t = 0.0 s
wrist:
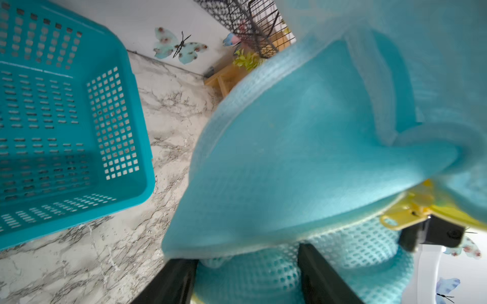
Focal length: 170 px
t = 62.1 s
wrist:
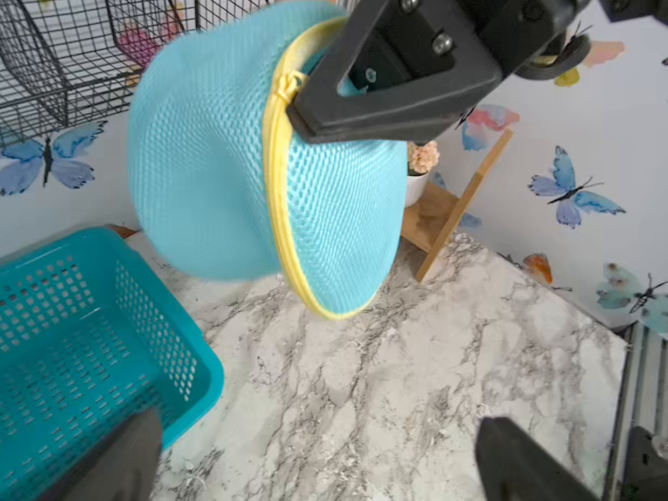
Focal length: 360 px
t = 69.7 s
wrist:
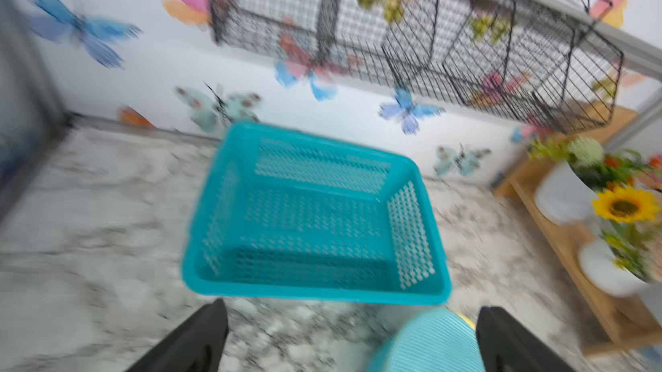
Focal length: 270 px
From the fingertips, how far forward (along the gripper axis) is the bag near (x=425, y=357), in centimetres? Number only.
12.5
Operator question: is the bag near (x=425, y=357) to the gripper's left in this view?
no
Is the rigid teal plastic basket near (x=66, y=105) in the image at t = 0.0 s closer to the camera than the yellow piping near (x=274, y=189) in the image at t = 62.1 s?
no
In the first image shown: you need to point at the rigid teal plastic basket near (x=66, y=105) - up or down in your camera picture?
up
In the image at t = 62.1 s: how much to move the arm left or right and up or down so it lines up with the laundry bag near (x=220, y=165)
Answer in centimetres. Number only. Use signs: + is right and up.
(-3.7, 4.5)
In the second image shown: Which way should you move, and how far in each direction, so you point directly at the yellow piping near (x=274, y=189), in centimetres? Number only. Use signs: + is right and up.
(-1.4, 4.3)
